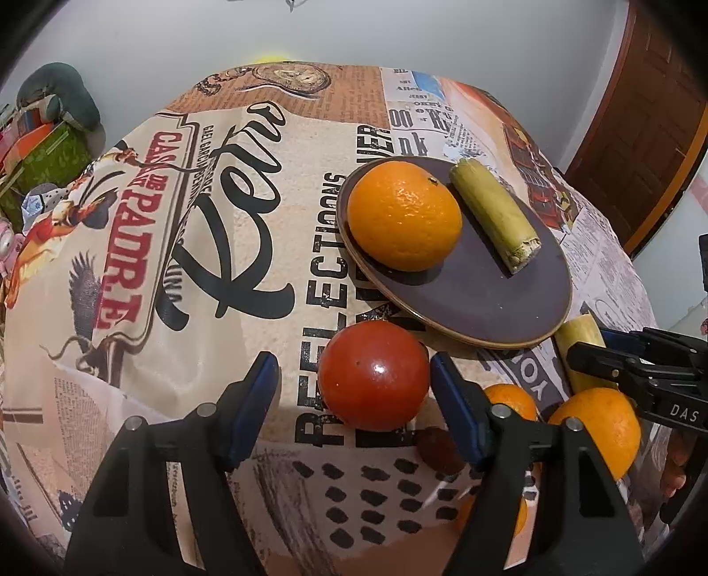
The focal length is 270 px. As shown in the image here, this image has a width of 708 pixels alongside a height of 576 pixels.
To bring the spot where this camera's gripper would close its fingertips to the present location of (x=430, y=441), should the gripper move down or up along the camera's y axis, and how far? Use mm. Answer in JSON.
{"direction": "down", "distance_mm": 35}

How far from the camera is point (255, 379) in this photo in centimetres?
9.0

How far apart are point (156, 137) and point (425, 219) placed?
1.029 feet

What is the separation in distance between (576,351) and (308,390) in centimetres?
16.2

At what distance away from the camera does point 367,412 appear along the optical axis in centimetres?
9.7

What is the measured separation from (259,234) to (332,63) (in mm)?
1157

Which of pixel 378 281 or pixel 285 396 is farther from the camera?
pixel 378 281

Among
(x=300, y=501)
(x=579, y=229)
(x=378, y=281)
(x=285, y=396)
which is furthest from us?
(x=579, y=229)

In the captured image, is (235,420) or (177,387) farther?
(177,387)

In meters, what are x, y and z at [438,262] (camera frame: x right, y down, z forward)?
(0.047, -0.013, 0.147)

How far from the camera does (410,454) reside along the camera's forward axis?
0.11 m

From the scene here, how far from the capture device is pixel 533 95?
107.0 centimetres

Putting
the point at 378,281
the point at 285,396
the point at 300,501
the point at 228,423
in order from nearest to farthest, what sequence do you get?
the point at 228,423 < the point at 300,501 < the point at 285,396 < the point at 378,281

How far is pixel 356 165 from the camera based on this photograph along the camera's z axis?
24.6 cm

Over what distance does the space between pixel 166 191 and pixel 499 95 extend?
165.5cm

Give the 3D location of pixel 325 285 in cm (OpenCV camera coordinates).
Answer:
(-1.8, 0.0, 15.8)

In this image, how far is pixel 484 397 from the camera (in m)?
0.08

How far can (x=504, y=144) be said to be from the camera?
0.32m

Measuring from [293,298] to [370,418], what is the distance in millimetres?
81

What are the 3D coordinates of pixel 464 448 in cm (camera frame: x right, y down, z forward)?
(3.4, 5.0, 6.8)

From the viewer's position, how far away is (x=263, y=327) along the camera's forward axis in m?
0.14

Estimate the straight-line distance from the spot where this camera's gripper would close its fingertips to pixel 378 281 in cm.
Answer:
4.1

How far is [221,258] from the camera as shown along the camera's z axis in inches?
6.38

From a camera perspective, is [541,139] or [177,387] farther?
[541,139]

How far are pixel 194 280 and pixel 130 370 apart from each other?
0.225 ft

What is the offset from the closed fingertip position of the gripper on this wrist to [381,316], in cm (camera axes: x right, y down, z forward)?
(1.5, -1.7, 2.3)

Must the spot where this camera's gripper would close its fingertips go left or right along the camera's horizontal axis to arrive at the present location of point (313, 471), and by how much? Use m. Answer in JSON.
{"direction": "left", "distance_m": 0.018}
